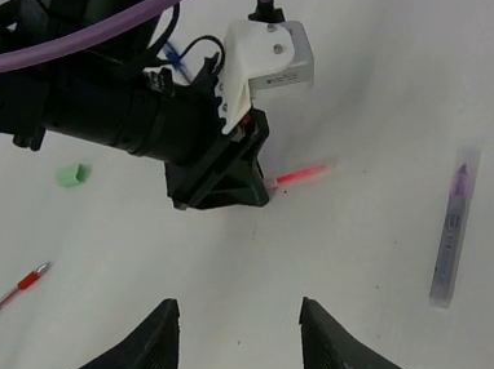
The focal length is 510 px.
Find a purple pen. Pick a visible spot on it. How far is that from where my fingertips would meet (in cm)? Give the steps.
Where the fingertips would meet: pixel (239, 311), depth ~ 14.9 cm
Purple pen: pixel (442, 288), depth ~ 35.1 cm
Ahead = object depth - fingertip depth = 35.1 - 14.9 = 20.2 cm
Right of the fingertips ~ 13.9 cm
Down from the fingertips ~ 1.2 cm
Distance = sqrt(ahead**2 + right**2 + down**2) = sqrt(20.2**2 + 13.9**2 + 1.2**2) = 24.5 cm
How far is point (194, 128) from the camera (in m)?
0.353
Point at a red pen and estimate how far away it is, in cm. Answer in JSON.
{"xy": [43, 269], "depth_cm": 59.9}
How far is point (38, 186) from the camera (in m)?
0.667
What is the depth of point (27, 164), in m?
0.699
